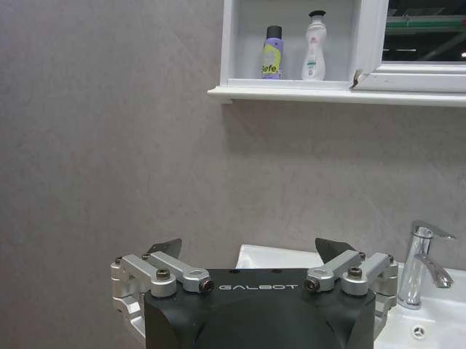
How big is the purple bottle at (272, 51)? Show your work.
Real size ~ 11.3 cm
Edges: (271, 78), (274, 25)
Apparent size = sqrt((274 - 271)**2 + (78 - 25)**2) = 53 px
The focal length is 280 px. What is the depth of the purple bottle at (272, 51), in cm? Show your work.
Distance from the camera = focal length * real size / apparent size = 280 * 11.3 / 53 = 59.7 cm
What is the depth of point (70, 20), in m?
0.740
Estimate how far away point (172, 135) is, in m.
0.731
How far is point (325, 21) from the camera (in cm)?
63.0
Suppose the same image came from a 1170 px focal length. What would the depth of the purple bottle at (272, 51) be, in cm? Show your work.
Distance from the camera = focal length * real size / apparent size = 1170 * 11.3 / 53 = 249.5 cm
